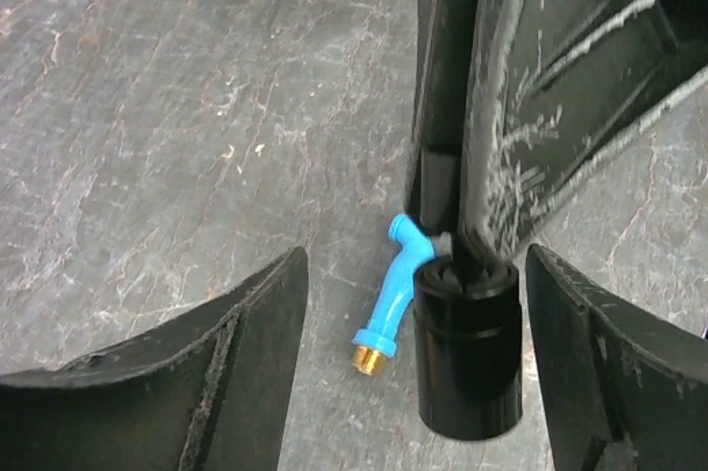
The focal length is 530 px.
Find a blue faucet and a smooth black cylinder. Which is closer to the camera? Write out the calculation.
Blue faucet: at (375, 341), depth ≈ 32.7 cm
Smooth black cylinder: at (468, 325), depth ≈ 11.9 cm
Comparison: 11.9 < 32.7
Closer: smooth black cylinder
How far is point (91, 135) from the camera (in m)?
0.43
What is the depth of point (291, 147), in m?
0.42
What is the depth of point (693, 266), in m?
0.37
